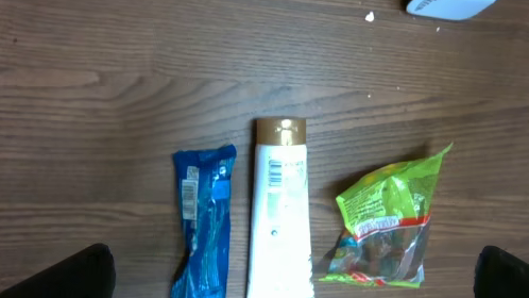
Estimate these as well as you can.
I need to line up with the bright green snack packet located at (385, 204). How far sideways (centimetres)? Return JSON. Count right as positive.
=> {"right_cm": 9.7}
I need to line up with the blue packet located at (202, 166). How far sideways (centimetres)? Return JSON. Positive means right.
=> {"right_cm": -8.3}
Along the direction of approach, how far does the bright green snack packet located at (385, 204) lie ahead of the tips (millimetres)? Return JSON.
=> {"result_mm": 219}
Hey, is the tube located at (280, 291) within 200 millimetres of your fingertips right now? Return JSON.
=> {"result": false}
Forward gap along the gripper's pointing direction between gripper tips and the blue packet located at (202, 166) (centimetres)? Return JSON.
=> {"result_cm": 21.0}
